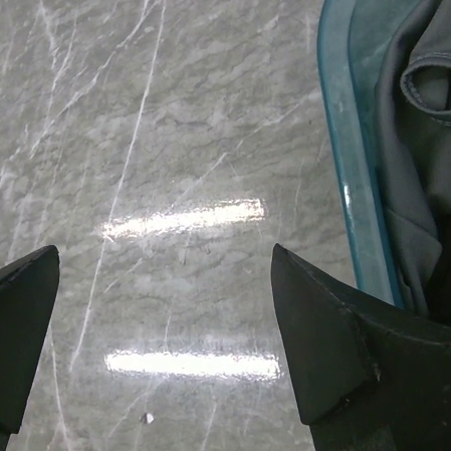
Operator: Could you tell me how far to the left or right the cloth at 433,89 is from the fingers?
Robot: right: 4.9 inches
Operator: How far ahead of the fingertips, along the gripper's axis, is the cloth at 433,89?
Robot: roughly 3.2 inches
